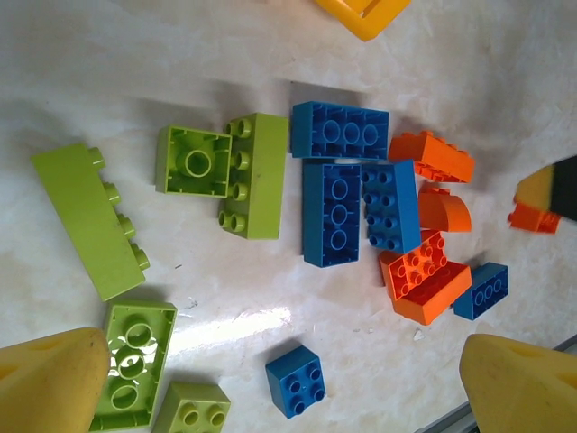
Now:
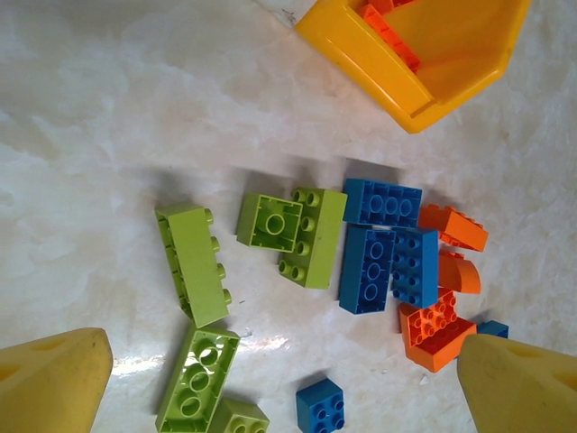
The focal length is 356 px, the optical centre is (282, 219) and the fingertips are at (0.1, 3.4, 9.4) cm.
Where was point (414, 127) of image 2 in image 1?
[367, 30]
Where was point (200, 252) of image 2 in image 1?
[88, 203]
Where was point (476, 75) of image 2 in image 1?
out of view
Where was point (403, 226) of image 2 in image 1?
[370, 158]
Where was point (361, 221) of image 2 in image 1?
[315, 154]
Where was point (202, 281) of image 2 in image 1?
[98, 241]
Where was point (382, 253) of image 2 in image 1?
[347, 191]
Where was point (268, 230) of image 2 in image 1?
[189, 171]
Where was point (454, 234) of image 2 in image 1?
[434, 164]
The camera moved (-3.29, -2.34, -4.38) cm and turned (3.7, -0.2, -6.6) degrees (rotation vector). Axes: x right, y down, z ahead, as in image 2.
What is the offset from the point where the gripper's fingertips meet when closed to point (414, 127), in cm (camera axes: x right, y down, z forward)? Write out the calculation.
Match in image 1: (367, 30)
Lens distortion: small
With the camera's turn undone = (367, 30) rotated by (-3.7, 0.2, 6.6) degrees = (385, 69)
Shift in y = 69 - 127 = -58 px
Pixels from centre = 69 - 219 = -150 px
Depth = (focal length * move down - pixels from centre * move ahead) / shift = (356 * (-2.34) - (-150) * (-4.38)) / (-58) = (-833.04 - 657) / (-58) = -1490.04 / (-58) = 25.7 cm
Right of the camera = (x - centre x) * depth / focal length = (414 - 282) * 25.7 / 356 = 9.5 cm
Down from the camera = (y - centre y) * depth / focal length = (127 - 219) * 25.7 / 356 = -6.6 cm
From the fingertips = (right, down, depth) - fingertips = (9.5, -6.6, 25.7) - (0.1, 3.4, 9.4) = (9.4, -10.0, 16.3) cm
Between the fingers? no
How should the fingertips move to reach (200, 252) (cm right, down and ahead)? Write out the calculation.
Match in image 1: (88, 203)
Lens distortion: small
With the camera's turn undone = (88, 203) rotated by (-3.7, 0.2, 6.6) degrees = (92, 204)
Shift in x = 92 - 200 = -108 px
Pixels from centre = 92 - 282 = -190 px
Depth = (focal length * move right - pixels from centre * move ahead) / shift = (356 * (-3.29) - (-190) * (-4.38)) / (-108) = (-1171.24 - 832.2) / (-108) = -2003.44 / (-108) = 18.6 cm
Right of the camera = (x - centre x) * depth / focal length = (200 - 282) * 18.6 / 356 = -4.3 cm
Down from the camera = (y - centre y) * depth / focal length = (252 - 219) * 18.6 / 356 = 1.7 cm
From the fingertips = (right, down, depth) - fingertips = (-4.3, 1.7, 18.6) - (0.1, 3.4, 9.4) = (-4.4, -1.7, 9.2) cm
Between the fingers? no
